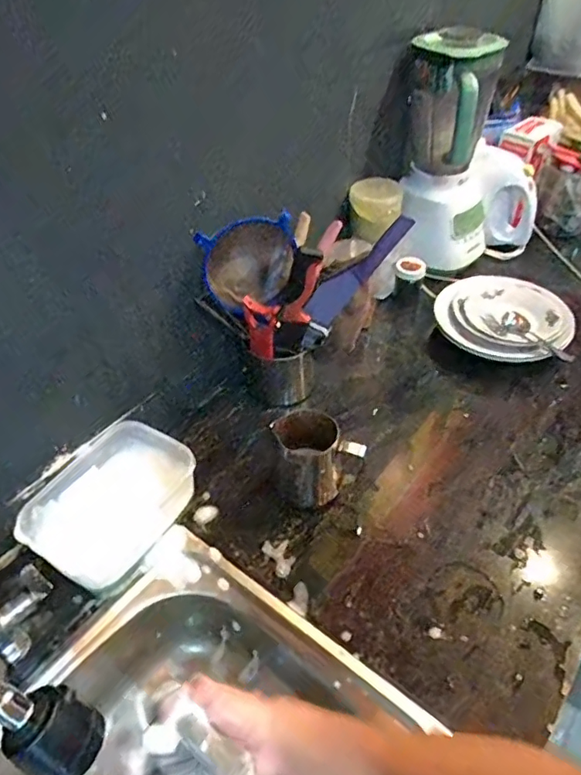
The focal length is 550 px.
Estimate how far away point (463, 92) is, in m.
0.89
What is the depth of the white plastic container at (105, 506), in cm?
70.2
